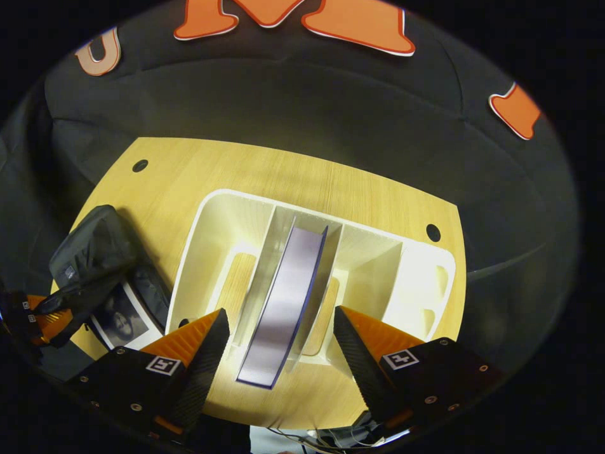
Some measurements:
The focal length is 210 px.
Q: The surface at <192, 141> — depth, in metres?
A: 0.495m
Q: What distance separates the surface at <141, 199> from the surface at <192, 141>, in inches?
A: 9.9in
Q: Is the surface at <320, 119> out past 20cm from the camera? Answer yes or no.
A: yes
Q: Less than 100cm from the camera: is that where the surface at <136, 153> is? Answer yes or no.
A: yes
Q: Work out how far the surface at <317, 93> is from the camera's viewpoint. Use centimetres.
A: 27.1cm
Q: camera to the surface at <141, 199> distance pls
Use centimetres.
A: 39.2cm
